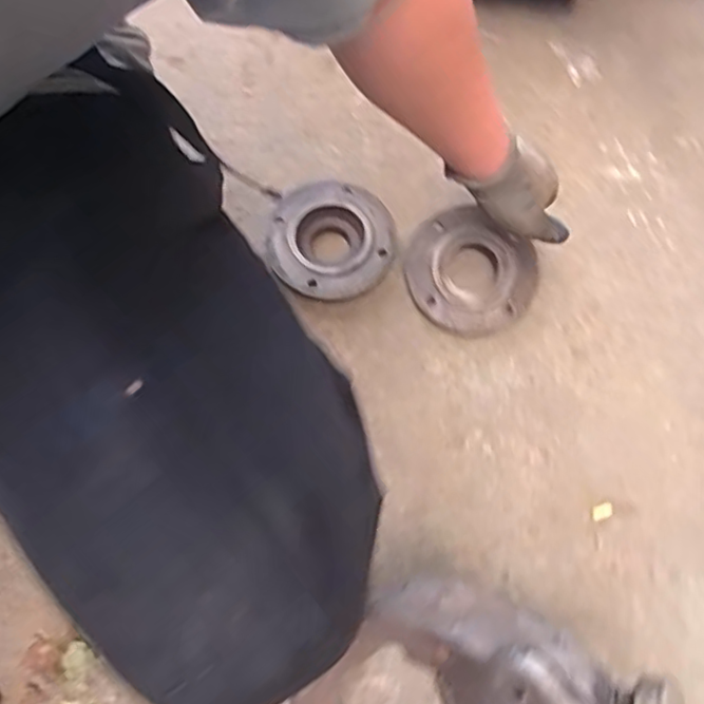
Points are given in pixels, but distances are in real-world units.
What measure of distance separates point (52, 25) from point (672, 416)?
2.361ft

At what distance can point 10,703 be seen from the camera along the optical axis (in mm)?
641

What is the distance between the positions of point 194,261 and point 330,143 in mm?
572

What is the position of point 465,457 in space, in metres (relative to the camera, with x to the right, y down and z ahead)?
(0.128, 0.118, 0.741)

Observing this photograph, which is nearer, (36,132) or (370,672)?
(36,132)

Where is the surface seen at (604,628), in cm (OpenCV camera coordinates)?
(26.1, 28.6, 67.8)

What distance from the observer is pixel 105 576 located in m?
0.284

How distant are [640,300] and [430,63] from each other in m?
0.447

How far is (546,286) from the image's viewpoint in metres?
0.808

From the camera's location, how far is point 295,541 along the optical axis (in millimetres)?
287

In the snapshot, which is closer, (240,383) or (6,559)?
(240,383)

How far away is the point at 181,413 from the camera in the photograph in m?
0.291

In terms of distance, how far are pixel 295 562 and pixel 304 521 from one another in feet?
0.060

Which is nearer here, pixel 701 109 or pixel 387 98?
pixel 387 98

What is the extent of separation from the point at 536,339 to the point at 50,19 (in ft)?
2.061

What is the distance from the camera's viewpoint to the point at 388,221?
0.796 m

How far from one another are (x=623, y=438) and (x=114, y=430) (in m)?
0.617

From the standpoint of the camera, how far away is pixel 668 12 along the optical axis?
3.146ft

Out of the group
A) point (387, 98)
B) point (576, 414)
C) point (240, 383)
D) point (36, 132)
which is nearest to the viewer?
point (240, 383)

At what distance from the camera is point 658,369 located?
2.543 ft

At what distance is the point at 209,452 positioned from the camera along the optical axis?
11.23 inches

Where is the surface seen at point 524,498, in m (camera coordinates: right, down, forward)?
(0.190, 0.162, 0.727)

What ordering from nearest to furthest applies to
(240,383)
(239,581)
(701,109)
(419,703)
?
(239,581) → (240,383) → (419,703) → (701,109)
